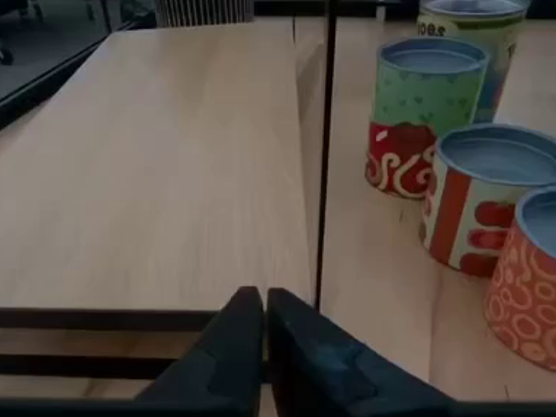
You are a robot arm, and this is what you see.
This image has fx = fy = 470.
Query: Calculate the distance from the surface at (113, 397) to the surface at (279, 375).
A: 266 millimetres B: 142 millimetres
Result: B
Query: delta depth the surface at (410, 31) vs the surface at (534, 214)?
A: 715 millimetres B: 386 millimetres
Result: B
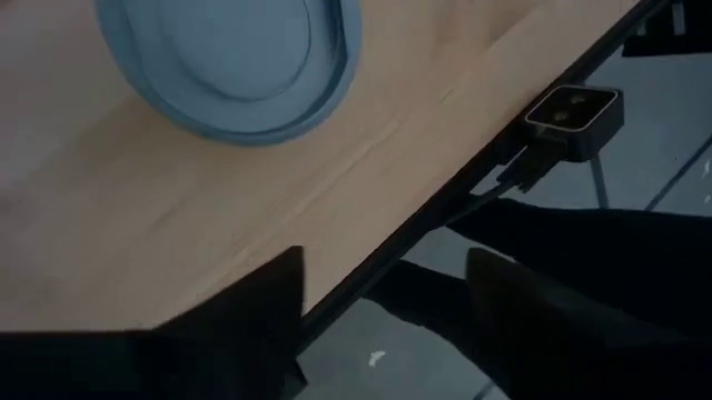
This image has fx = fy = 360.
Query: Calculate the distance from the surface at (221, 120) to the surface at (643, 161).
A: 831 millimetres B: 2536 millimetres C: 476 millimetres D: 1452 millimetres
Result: B
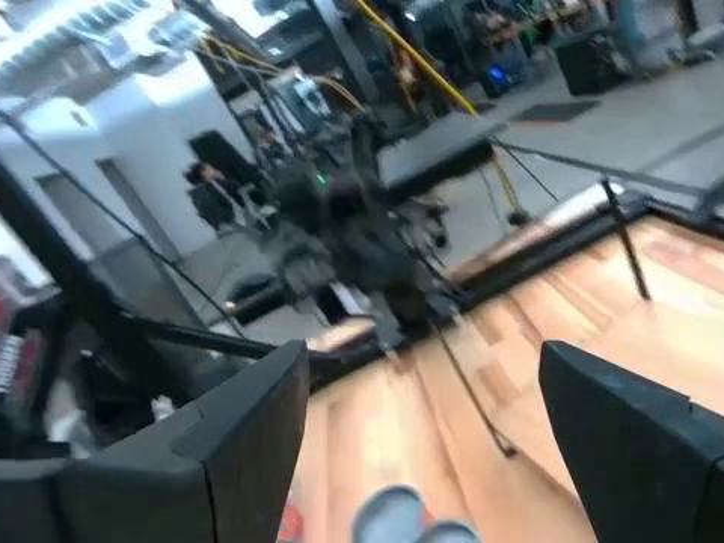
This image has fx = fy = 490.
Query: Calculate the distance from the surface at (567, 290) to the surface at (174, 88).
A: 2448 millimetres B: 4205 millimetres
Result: B
